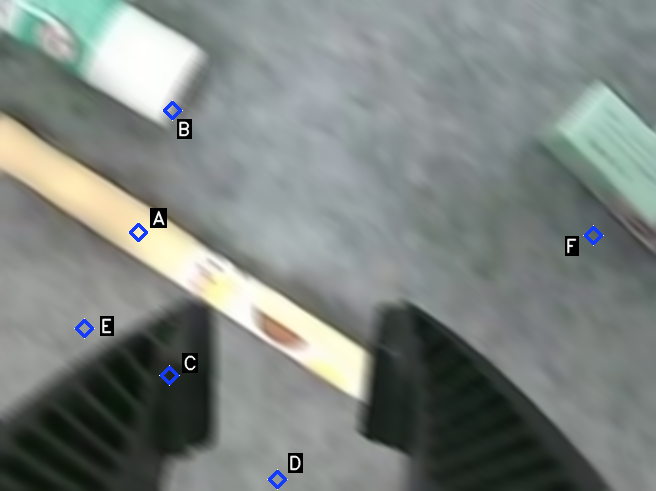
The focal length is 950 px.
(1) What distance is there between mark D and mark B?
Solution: approx. 90mm
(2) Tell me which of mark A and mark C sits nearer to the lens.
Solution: mark C
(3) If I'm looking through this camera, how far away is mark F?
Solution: approx. 240mm
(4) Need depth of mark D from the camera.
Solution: approx. 228mm
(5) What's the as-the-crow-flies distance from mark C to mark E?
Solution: approx. 115mm
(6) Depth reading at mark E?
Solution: approx. 224mm
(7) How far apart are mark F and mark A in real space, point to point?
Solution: approx. 112mm
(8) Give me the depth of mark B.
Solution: approx. 220mm
